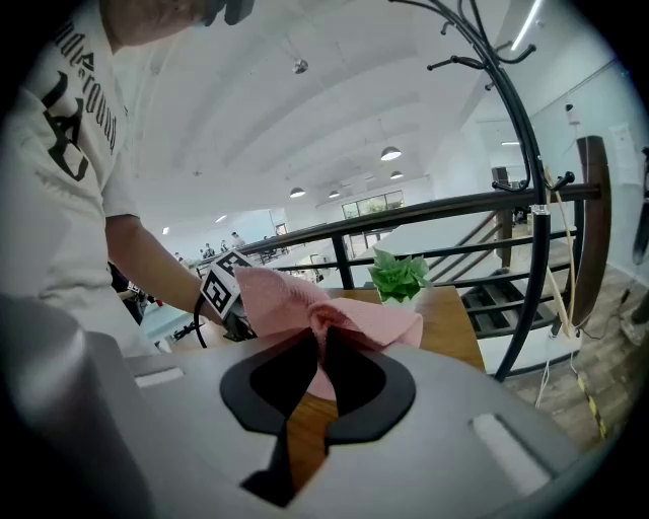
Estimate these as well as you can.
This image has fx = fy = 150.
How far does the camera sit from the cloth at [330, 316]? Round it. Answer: The range from the camera to the cloth at [330, 316] is 0.1 m.
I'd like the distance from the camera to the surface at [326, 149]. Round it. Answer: Seen from the camera, the surface at [326, 149] lies at a depth of 4.2 m.
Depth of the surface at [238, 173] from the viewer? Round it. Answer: The estimated depth of the surface at [238, 173] from the camera is 4.3 m.
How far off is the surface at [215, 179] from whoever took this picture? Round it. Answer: In this image, the depth of the surface at [215, 179] is roughly 3.8 m.
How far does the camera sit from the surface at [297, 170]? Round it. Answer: The z-distance from the camera to the surface at [297, 170] is 5.2 m.
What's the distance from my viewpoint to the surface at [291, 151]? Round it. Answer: Along the camera's viewing axis, the surface at [291, 151] is 4.0 m out.
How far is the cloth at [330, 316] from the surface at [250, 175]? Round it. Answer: Going straight from the cloth at [330, 316] to the surface at [250, 175] covers 5.8 m.
